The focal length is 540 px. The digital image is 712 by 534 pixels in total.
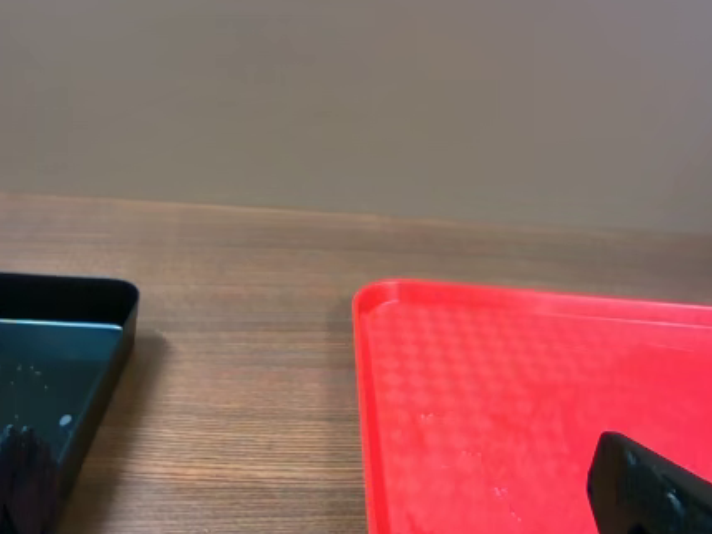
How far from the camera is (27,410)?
1.011ft

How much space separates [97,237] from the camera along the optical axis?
1.658 feet

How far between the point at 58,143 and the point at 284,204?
249mm

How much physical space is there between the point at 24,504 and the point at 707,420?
1.392ft

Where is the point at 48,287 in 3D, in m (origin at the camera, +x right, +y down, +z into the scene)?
(-0.218, 0.015, 0.367)

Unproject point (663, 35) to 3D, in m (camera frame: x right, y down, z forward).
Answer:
(0.303, -0.229, 0.552)

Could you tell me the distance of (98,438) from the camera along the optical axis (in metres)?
0.300

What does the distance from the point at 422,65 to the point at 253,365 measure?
13.80 inches

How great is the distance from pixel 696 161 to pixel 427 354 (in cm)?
43.6

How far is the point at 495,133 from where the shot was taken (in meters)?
0.589

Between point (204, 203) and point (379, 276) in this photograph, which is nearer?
point (379, 276)

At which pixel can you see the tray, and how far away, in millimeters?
[538, 388], 386 millimeters

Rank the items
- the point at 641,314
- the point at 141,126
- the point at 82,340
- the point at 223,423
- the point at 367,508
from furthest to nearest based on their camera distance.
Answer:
the point at 141,126
the point at 641,314
the point at 82,340
the point at 223,423
the point at 367,508

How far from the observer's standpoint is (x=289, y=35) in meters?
0.522

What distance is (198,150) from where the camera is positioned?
1.874 ft

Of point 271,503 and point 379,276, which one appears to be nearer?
point 271,503

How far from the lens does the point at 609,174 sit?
0.626m

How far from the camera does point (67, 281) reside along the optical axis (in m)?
0.366
